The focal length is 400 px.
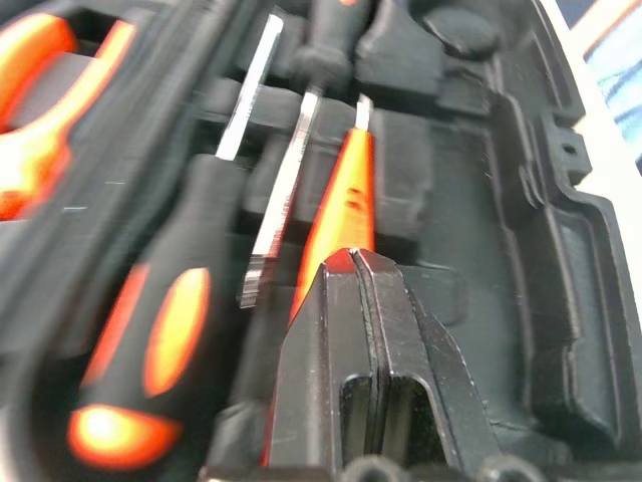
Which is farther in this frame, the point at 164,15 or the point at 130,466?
the point at 164,15

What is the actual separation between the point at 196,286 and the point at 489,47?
17.1 cm

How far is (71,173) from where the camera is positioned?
0.360 ft

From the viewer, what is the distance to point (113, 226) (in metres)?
0.104

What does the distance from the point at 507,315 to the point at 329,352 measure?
0.084 meters

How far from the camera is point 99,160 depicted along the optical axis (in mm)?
113

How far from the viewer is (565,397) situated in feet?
0.321

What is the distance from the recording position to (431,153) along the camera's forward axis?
13.1 centimetres

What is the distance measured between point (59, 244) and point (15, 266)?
0.010 meters

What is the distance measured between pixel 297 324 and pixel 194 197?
2.39 inches

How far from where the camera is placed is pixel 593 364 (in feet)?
0.322

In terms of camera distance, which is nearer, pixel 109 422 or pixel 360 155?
pixel 109 422

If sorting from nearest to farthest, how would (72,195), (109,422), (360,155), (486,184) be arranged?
(109,422), (72,195), (360,155), (486,184)

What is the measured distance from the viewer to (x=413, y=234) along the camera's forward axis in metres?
0.121

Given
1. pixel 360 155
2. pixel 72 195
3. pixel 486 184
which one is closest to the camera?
pixel 72 195

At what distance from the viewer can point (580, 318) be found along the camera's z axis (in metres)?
0.105

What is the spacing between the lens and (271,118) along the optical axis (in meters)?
0.135

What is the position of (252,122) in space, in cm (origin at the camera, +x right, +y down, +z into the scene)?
(-2.3, -4.1, 13.4)

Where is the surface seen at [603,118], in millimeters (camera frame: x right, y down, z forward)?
(139, -61, 192)

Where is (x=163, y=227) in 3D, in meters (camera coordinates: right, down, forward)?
(-0.044, -0.004, 0.112)

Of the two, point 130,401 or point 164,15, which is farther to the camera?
point 164,15

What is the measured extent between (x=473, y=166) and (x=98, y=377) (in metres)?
0.142

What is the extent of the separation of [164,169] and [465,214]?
10.3cm
